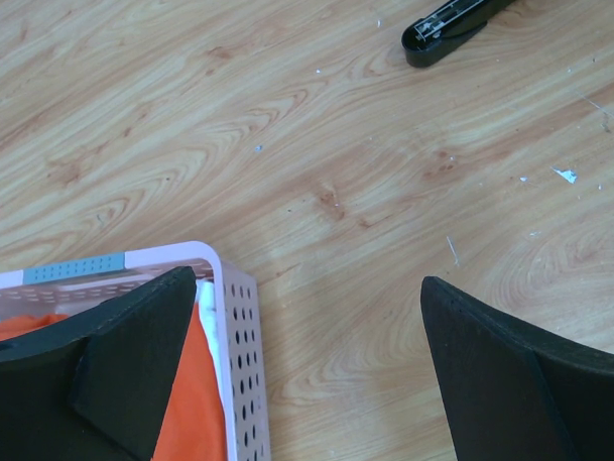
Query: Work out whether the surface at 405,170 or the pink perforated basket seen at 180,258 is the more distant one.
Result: surface at 405,170
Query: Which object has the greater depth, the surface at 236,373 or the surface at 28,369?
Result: surface at 236,373
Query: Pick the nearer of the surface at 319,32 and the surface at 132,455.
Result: surface at 132,455
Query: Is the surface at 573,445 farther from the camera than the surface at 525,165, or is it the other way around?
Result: surface at 525,165
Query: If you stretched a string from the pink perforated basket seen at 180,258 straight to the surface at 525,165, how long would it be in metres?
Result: 0.244
